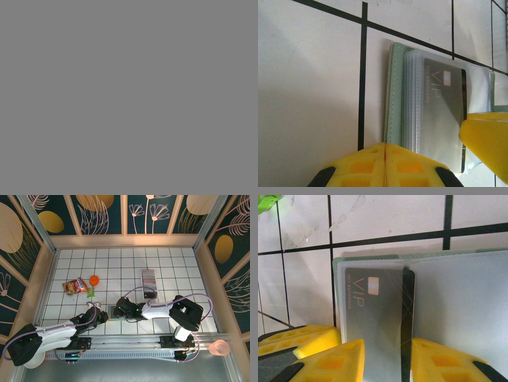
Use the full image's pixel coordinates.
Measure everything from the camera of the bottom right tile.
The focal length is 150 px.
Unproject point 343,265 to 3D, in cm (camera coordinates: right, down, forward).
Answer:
(-2.8, -1.8, 11.0)

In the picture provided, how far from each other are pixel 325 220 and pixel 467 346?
0.477 feet

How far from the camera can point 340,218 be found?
128 millimetres

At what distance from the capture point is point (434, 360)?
7.0 centimetres

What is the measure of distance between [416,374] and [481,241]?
0.073m

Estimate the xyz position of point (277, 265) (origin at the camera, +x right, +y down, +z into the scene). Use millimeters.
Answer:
(-144, -34, 208)

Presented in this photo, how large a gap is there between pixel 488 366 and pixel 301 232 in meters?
0.189

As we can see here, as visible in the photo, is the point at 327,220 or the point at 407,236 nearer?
the point at 407,236

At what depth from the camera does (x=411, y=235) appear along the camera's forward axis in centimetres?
9.5

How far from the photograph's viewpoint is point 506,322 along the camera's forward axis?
0.217 ft

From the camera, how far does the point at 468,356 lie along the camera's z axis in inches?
2.59

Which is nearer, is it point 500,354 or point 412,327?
point 500,354

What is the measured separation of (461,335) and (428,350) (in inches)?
0.78

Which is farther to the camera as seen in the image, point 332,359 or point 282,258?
point 282,258

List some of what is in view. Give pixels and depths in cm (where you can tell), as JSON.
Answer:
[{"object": "grey VIP card", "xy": [375, 319], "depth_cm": 10.2}, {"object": "small green packet", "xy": [265, 201]}]

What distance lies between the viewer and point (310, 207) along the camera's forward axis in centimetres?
15.0

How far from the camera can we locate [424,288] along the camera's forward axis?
0.084m

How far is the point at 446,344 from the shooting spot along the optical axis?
84mm
